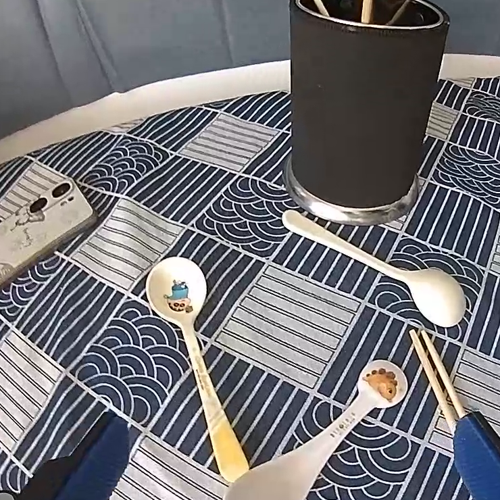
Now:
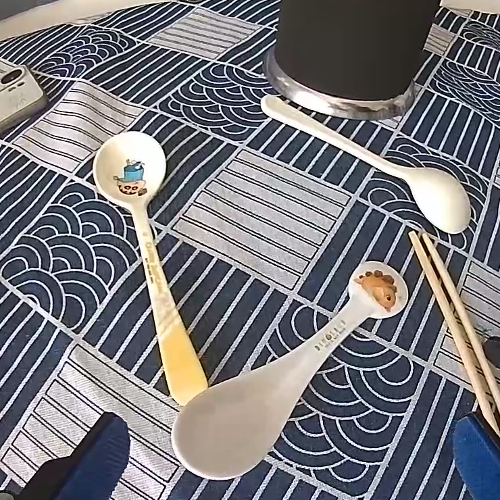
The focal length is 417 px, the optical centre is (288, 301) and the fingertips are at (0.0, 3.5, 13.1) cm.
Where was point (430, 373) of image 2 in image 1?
[425, 449]
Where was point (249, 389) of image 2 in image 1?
[280, 468]
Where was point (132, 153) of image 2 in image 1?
[177, 274]
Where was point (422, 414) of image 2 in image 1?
[418, 482]
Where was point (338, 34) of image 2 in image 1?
[342, 156]
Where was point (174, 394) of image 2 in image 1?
[223, 473]
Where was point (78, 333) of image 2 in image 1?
[145, 427]
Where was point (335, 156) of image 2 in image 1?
[347, 265]
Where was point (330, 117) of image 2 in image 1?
[342, 226]
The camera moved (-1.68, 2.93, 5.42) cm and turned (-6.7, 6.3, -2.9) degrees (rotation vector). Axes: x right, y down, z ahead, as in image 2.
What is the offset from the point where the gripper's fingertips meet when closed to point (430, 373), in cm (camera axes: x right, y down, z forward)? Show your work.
Match in image 1: (425, 449)
Lens distortion: too large to triangulate
Estimated depth ≈ 19.3 cm
Right of the camera ≈ 6.9 cm
Down from the camera ≈ 3.5 cm
Offset = (right, down, depth) - fingertips = (6.9, 3.5, 19.3) - (0.0, 3.5, 13.1) = (6.9, 0.0, 6.2) cm
Is that point where the fingertips would close? no
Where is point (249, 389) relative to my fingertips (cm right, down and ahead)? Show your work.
Match in image 1: (280, 468)
Lens distortion: too large to triangulate
Estimated depth ≈ 16.7 cm
Right of the camera = (x - centre x) · depth / focal length = (249 - 288) · 16.7 / 417 = -1.6 cm
Down from the camera = (y - centre y) · depth / focal length = (389 - 301) · 16.7 / 417 = 3.5 cm
Offset = (right, down, depth) - fingertips = (-1.6, 3.5, 16.7) - (0.0, 3.5, 13.1) = (-1.6, 0.0, 3.6) cm
Is that point where the fingertips would close? no
